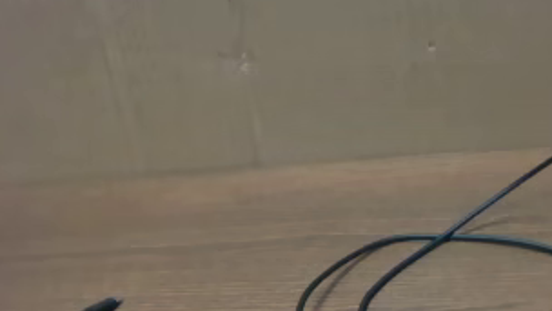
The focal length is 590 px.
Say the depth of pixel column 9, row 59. ~679 millimeters
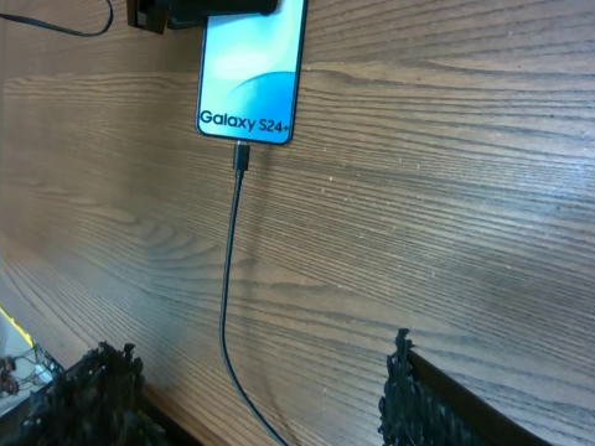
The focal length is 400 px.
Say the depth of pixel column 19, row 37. ~642 millimeters
